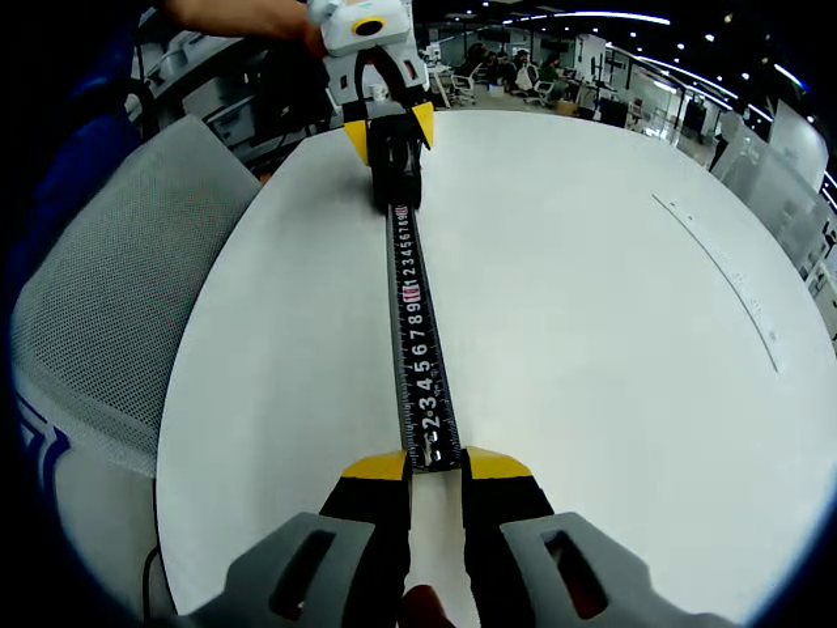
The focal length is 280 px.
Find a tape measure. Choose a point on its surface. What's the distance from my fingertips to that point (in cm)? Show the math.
Where the fingertips would meet: at (437, 448), depth ≈ 12.5 cm
Tape measure: at (425, 408), depth ≈ 12.6 cm
Ahead = object depth - fingertip depth = 12.6 - 12.5 = 0.1 cm
Right of the fingertips ≈ -0.6 cm
Down from the fingertips ≈ -2.1 cm
Total distance = √(ahead² + right² + down²) = √(0.1² + (-0.6)² + (-2.1)²) = 2.2 cm
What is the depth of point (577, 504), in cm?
10.6
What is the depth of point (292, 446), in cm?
13.5
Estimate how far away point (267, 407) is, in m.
0.148
